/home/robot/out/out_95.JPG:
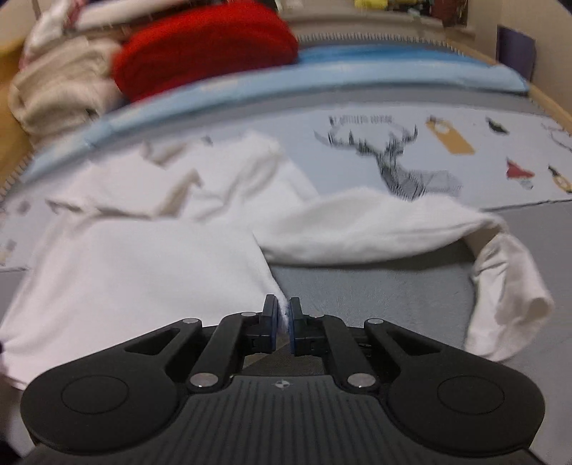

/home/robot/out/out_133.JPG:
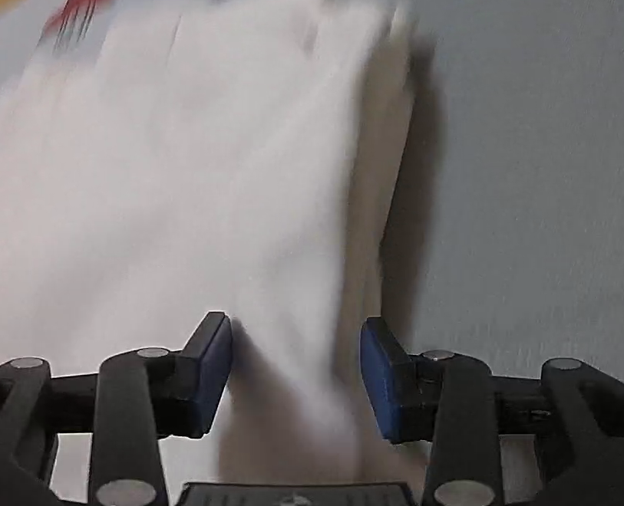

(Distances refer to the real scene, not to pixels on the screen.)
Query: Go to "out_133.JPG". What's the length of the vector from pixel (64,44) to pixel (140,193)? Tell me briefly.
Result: Around 266 millimetres, point to point.
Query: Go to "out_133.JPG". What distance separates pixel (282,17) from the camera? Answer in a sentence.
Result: It's about 186 millimetres away.
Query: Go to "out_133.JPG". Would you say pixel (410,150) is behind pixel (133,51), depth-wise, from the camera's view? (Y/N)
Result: Y.
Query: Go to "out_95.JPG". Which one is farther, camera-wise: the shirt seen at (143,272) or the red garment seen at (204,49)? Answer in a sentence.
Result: The red garment lies farther out.
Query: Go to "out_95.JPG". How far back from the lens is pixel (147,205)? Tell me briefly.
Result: Roughly 360 millimetres.
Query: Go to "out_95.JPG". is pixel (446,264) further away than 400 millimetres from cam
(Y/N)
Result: N.
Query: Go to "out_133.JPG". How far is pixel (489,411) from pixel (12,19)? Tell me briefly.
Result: Roughly 499 millimetres.
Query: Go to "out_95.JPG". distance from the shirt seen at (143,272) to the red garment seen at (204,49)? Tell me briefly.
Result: Around 676 millimetres, point to point.
